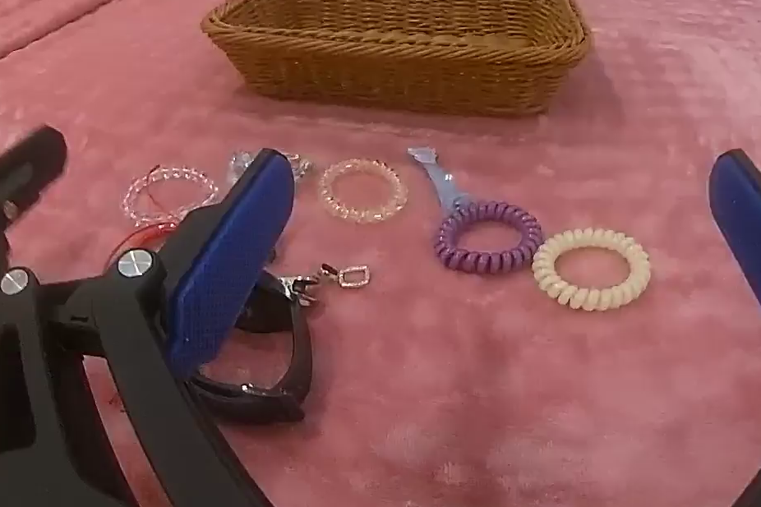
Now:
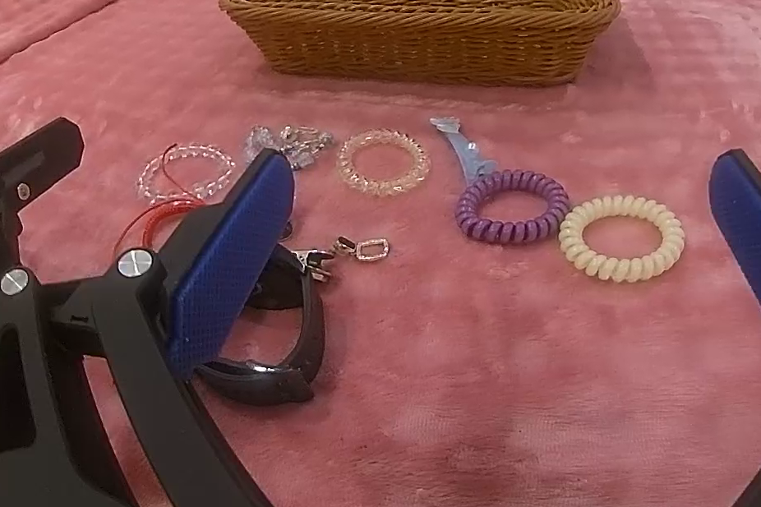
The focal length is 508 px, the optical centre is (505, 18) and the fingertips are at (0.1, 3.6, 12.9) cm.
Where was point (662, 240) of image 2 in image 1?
[630, 271]
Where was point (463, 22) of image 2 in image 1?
[441, 55]
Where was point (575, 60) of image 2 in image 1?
[548, 92]
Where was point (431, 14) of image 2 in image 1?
[409, 46]
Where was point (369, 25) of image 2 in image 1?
[348, 55]
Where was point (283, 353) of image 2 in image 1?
[273, 376]
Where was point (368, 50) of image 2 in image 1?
[346, 77]
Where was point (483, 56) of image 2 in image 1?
[459, 87]
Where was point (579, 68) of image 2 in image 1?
[552, 100]
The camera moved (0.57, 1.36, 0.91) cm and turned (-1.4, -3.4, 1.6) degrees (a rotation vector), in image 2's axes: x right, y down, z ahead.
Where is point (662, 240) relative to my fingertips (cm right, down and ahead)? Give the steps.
In image 1: (630, 271)
Lens distortion: too large to triangulate
Depth ≈ 20.9 cm
Right of the camera ≈ 7.2 cm
Down from the camera ≈ 10.2 cm
From the fingertips = (right, down, depth) - fingertips = (7.2, 10.2, 20.9) - (0.1, 3.6, 12.9) = (7.1, 6.6, 8.0) cm
Is that point where the fingertips would close? no
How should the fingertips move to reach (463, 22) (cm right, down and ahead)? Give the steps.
In image 1: (441, 55)
Lens distortion: small
Corrected for the turn = (441, 55) rotated by (1.4, 3.4, -1.6) degrees = (472, 44)
Disparity in y = 44 - 22 = 22 px
Pixels from centre = 44 - 18 = 26 px
Depth = (focal length × move down - pixels from centre × move ahead) / disparity = (508 × 1.36 - 26 × 0.91) / 22 = (690.88 - 23.66) / 22 = 667.22 / 22 = 30.3 cm
Right of the camera = (x - centre x) × depth / focal length = (463 - 505) × 30.3 / 508 = -2.5 cm
Down from the camera = (y - centre y) × depth / focal length = (22 - 18) × 30.3 / 508 = 0.2 cm
From the fingertips = (right, down, depth) - fingertips = (-2.5, 0.2, 30.3) - (0.1, 3.6, 12.9) = (-2.6, -3.4, 17.4) cm
Is that point where the fingertips would close? no
